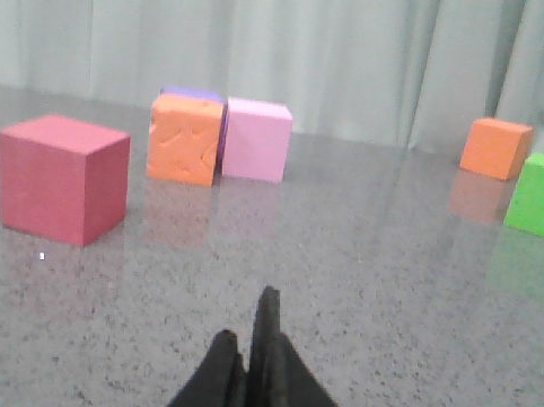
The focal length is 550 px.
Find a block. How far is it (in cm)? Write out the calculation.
Location: (64, 166)
Opposite edges: (0, 175), (126, 184)
Apparent size = √((126 − 0)² + (184 − 175)²) = 126 px
Physical size ≈ 8.0 cm
Depth = focal length × physical size ÷ apparent size = 550 × 8.0 ÷ 126 = 34.9 cm
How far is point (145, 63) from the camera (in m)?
0.736
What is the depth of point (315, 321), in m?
0.314
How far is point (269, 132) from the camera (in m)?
0.521
